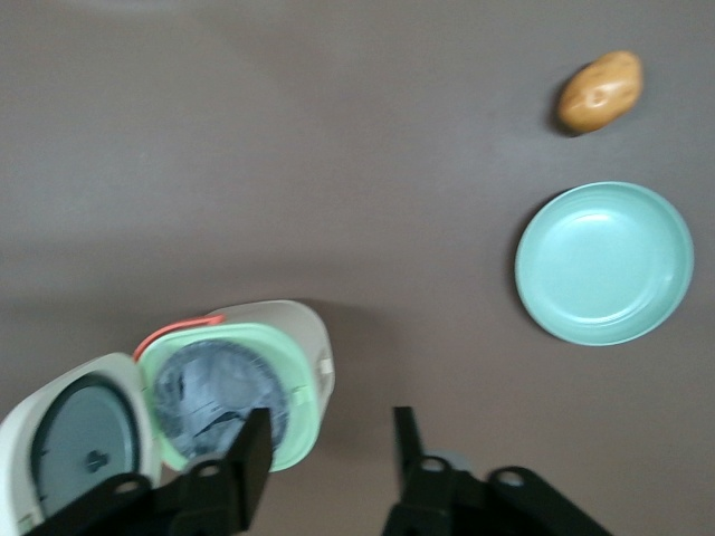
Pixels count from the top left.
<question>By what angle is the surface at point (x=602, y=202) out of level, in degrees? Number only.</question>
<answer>14</answer>
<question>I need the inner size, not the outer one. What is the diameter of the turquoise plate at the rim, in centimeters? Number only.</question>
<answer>19</answer>
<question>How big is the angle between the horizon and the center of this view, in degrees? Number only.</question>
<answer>80</answer>
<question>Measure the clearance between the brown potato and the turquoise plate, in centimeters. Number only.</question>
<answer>6</answer>
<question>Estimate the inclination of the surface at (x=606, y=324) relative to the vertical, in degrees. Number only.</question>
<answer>74</answer>
